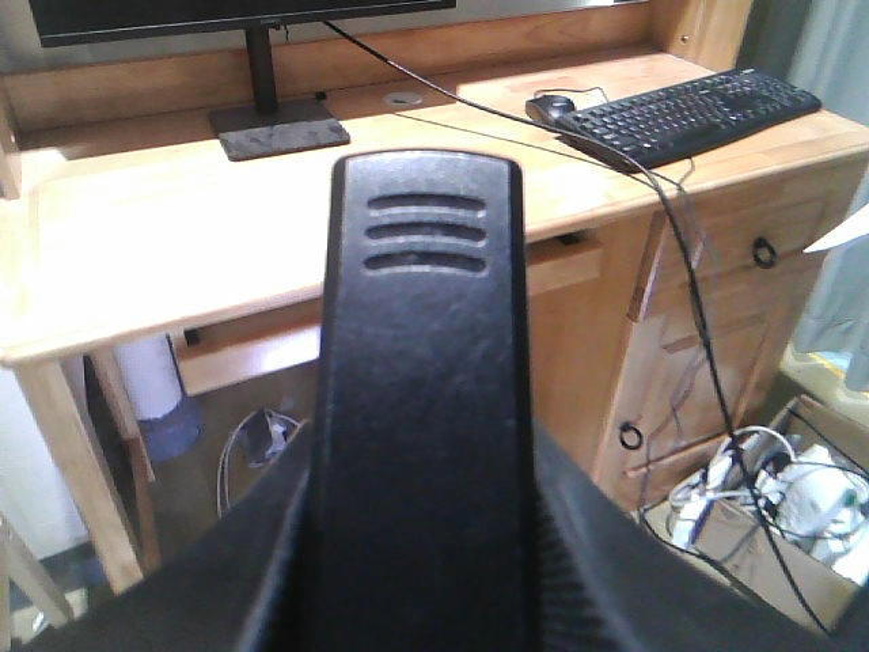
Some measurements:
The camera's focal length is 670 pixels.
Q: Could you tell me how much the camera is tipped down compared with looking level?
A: 39°
